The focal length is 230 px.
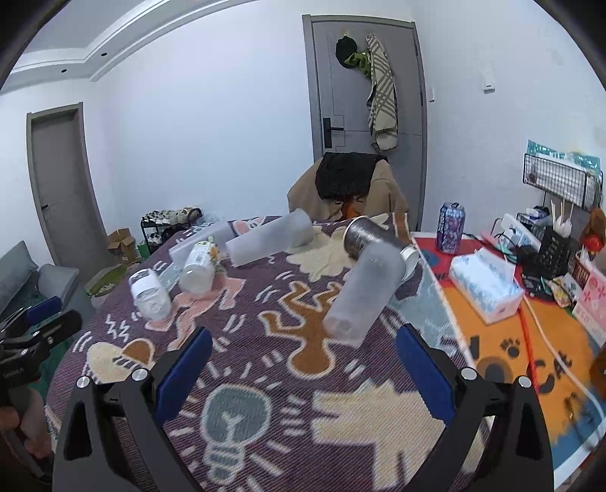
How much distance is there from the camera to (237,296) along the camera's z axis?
0.406m

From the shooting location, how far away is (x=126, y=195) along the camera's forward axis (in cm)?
195.6

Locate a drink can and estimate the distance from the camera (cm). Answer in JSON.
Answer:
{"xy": [451, 227], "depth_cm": 45.1}

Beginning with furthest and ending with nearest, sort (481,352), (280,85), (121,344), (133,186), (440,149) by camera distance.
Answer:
(133,186) > (280,85) > (440,149) > (121,344) > (481,352)

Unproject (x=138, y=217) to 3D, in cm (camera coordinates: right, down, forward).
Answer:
(-182.7, -46.2, 208.7)

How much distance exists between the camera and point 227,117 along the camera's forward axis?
1555 mm

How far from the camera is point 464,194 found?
1.078m

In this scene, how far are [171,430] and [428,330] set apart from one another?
0.367m

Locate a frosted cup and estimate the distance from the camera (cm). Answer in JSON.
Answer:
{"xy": [364, 295], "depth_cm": 30.1}

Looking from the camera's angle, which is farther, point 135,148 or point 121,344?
point 135,148

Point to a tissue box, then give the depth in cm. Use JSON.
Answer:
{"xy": [485, 288], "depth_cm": 29.1}

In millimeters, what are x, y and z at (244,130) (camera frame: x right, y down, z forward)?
(-467, -1027, 1606)

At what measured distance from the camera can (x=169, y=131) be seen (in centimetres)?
161.5

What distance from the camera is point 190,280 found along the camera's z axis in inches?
15.03

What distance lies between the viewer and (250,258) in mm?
498

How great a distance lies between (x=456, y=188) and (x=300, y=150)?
116.1 cm

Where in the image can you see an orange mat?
(530, 341)

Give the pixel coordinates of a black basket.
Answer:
(561, 250)

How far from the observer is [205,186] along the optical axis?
186.6 centimetres

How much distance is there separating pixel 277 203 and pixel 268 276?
1.536m

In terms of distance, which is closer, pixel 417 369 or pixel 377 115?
pixel 417 369

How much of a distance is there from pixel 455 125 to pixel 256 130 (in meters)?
1.436

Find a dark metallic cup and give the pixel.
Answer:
[369,238]
